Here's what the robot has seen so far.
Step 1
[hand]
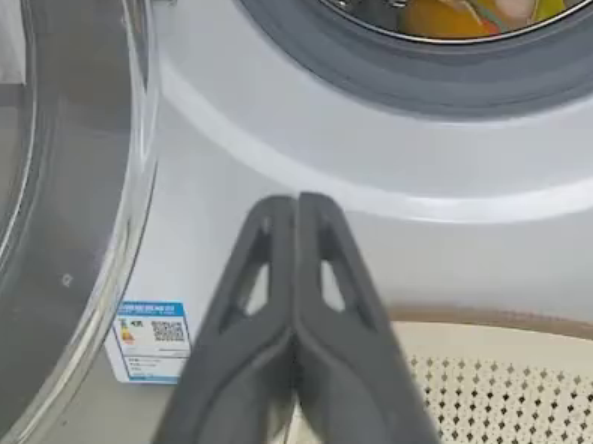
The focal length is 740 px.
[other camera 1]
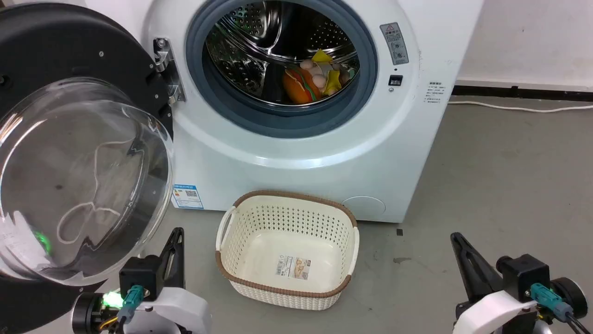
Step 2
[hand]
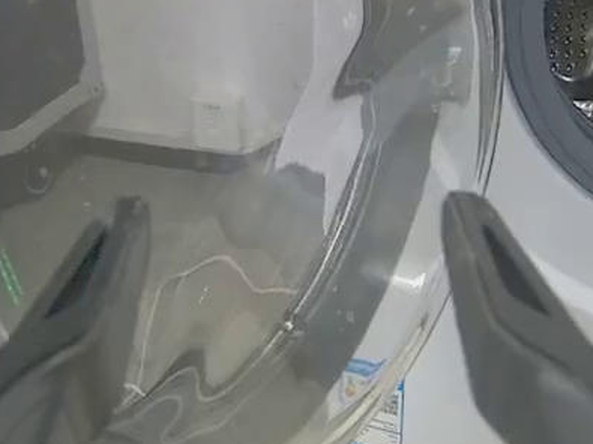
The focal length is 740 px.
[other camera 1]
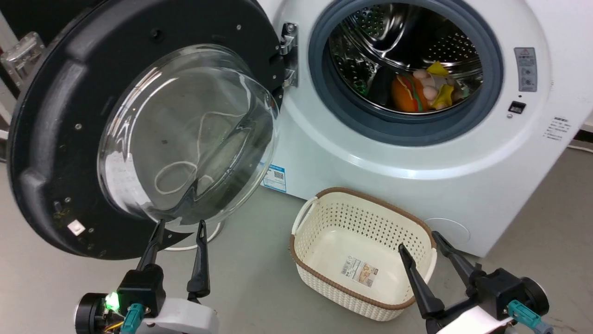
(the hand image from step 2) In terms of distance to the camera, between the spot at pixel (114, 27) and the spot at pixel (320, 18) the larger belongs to the spot at pixel (320, 18).
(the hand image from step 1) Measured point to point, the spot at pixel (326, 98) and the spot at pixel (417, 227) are twelve centimetres apart.
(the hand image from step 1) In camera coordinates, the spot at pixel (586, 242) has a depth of fifty-four centimetres.
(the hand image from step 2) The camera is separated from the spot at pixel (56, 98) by twenty-three centimetres.
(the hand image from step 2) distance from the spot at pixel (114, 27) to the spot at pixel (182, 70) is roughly three centimetres
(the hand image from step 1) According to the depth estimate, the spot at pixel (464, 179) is fifty-three centimetres from the camera.
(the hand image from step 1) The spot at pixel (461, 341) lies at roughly fifty-nine centimetres from the camera.
